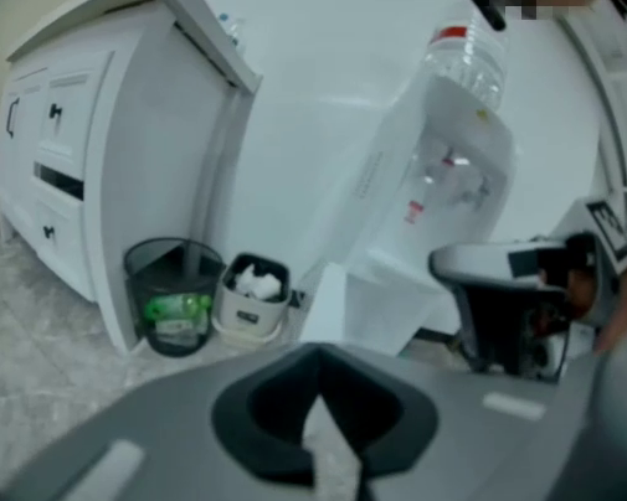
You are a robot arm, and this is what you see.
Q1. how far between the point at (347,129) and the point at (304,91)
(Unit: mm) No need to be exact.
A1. 188 mm

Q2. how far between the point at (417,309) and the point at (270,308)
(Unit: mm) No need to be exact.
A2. 375 mm

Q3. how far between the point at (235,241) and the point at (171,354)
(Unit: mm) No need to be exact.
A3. 439 mm

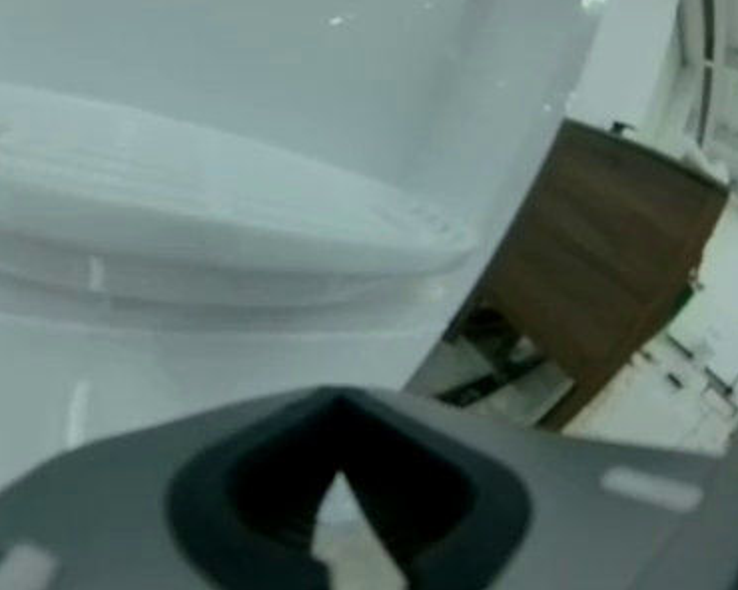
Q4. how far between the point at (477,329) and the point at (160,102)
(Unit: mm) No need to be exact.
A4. 1208 mm

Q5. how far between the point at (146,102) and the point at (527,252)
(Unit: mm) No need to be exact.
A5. 859 mm

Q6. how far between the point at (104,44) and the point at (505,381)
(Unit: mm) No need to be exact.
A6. 1078 mm

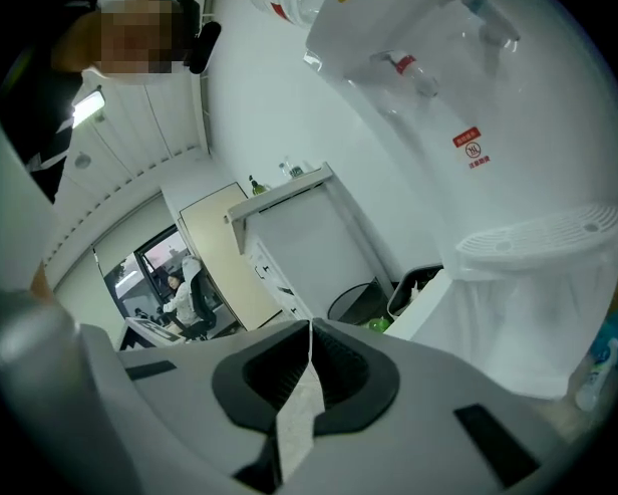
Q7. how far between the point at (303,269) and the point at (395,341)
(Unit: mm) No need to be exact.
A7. 536 mm

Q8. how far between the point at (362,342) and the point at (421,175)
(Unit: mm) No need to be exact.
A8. 204 mm

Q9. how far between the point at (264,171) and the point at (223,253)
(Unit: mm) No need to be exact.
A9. 1095 mm

